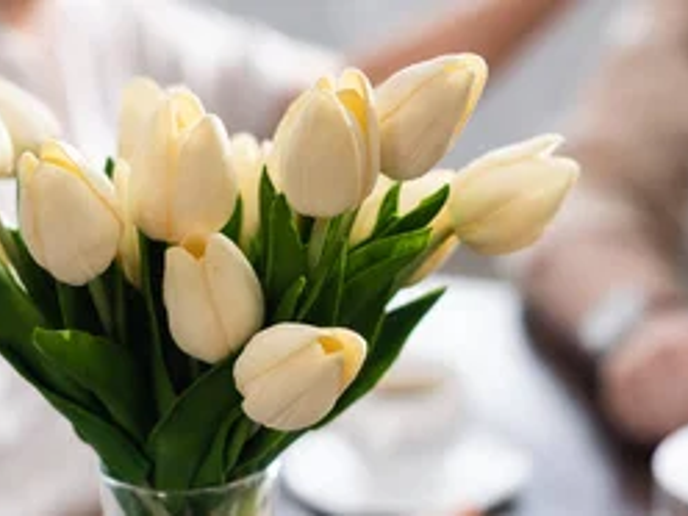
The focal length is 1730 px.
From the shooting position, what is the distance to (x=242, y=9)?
9.44ft

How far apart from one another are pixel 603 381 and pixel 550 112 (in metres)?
1.67

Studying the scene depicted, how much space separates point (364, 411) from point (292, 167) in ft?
1.74

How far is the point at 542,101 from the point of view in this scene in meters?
2.91

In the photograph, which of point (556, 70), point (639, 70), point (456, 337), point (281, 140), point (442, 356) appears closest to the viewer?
point (281, 140)

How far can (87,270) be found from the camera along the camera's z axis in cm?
59

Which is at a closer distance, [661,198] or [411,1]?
[661,198]

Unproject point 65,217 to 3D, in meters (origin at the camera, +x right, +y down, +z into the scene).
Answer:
(-0.09, -0.01, 0.57)

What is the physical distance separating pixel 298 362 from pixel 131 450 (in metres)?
0.10

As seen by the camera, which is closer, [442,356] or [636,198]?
[442,356]

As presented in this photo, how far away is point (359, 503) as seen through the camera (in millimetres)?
1084

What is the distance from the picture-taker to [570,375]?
1334 millimetres

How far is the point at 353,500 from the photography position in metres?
1.09

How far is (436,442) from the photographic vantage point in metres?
1.09

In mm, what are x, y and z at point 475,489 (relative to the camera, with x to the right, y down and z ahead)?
(83, 147, 1093)

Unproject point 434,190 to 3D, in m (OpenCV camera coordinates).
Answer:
(0.03, -0.03, 0.66)

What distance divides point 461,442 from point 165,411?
0.55 metres

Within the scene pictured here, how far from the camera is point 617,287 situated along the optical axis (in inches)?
57.4

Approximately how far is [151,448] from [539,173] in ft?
0.57

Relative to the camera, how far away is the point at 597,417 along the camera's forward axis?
1.24 metres

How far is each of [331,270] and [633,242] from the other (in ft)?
3.30

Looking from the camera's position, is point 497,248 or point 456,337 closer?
point 497,248

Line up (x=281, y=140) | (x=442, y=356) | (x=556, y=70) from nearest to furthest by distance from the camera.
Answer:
(x=281, y=140)
(x=442, y=356)
(x=556, y=70)
